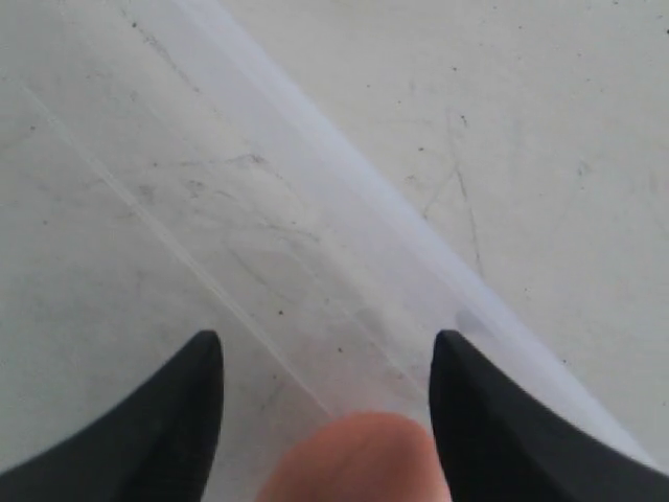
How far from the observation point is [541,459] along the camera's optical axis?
7.0 cm

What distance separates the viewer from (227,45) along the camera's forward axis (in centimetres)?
17.5

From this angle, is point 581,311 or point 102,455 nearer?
point 102,455

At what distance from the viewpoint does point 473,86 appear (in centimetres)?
18.2

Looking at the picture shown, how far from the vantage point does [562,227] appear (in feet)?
0.589

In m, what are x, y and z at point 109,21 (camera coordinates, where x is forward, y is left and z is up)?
(0.170, 0.073, 0.069)

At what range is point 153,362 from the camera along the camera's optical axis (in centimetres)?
15.8

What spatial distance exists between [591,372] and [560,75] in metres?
0.104

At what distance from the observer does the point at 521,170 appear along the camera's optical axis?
0.592 feet

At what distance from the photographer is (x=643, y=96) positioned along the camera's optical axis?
189 mm

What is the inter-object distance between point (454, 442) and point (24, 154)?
148 mm

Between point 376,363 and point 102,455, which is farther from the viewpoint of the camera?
point 376,363

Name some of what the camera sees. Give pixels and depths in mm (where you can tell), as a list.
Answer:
- egg [361,460]
- box floor [262,209]: 169 mm

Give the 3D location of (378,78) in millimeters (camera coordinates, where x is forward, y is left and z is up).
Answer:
(179, -16, 53)

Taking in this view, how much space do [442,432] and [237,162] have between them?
0.104 meters

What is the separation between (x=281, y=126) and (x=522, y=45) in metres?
0.092

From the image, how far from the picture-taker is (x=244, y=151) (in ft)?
0.560

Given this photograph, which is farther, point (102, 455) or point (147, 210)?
point (147, 210)
